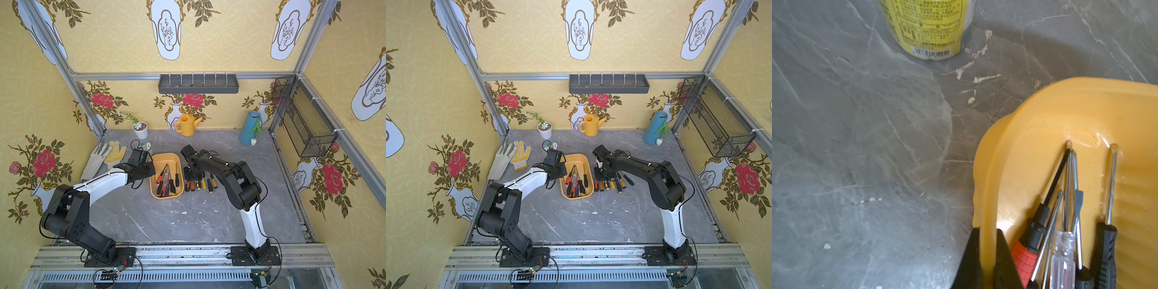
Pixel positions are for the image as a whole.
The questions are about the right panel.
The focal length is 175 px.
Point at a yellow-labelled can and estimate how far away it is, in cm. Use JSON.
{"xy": [927, 20], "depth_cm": 11.0}
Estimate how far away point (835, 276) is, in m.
0.13
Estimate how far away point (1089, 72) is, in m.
0.20
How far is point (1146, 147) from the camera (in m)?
0.16
